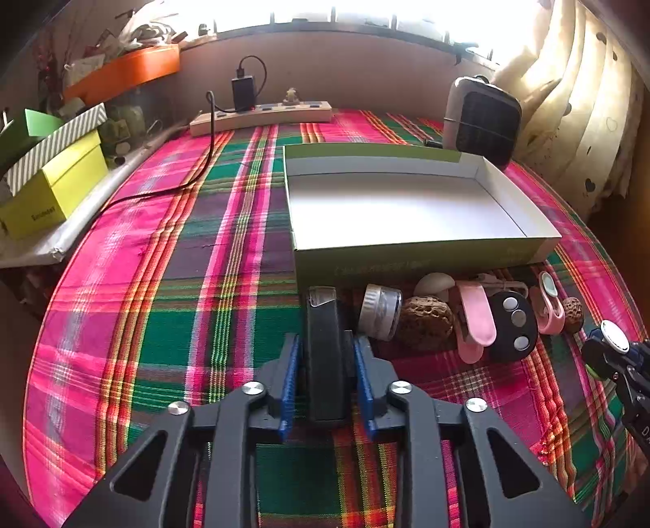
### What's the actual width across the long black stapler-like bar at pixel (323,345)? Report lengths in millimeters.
about 15 mm

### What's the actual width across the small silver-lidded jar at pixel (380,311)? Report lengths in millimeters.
about 20 mm

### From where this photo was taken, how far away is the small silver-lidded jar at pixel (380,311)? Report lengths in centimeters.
about 11.6 cm

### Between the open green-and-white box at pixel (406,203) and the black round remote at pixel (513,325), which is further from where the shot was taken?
the open green-and-white box

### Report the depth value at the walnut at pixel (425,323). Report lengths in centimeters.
about 11.5 cm

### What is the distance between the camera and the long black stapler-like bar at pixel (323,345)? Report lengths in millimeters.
about 105 mm

